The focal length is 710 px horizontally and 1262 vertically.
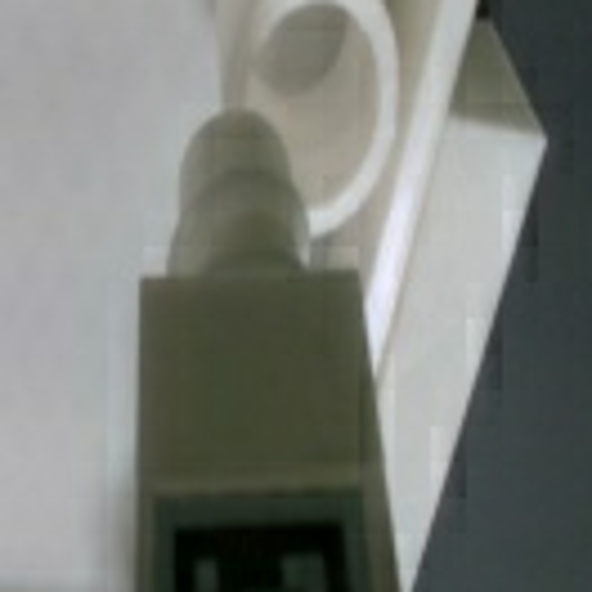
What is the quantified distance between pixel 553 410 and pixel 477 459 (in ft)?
0.074

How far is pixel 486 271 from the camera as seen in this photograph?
15.4 cm

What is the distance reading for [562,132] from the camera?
178 mm

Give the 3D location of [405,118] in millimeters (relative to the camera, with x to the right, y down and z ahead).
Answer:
(21, -19, 139)

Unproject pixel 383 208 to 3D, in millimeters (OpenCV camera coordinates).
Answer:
(18, -10, 148)

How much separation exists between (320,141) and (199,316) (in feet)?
0.211

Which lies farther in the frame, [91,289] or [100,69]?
[91,289]

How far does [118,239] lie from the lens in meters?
0.167

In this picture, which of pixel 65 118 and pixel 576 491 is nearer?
pixel 65 118

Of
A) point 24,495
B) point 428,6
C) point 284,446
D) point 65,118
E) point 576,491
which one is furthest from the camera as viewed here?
point 576,491

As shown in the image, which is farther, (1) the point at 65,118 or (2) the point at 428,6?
(1) the point at 65,118

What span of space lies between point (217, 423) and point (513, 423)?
151 mm

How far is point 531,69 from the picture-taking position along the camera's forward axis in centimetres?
17.1

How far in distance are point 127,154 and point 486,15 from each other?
82 mm

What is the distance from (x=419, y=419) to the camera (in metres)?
0.168

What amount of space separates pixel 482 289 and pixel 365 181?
0.032m

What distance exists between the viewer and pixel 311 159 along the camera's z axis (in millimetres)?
147

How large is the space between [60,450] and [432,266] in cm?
10.3

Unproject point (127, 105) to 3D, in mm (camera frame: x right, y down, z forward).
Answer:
(-37, -24, 155)

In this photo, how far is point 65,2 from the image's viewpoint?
144 millimetres

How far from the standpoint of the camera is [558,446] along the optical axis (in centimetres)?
22.0

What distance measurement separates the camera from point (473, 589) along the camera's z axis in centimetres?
24.0

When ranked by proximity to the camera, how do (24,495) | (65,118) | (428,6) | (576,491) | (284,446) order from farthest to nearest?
(576,491), (24,495), (65,118), (428,6), (284,446)
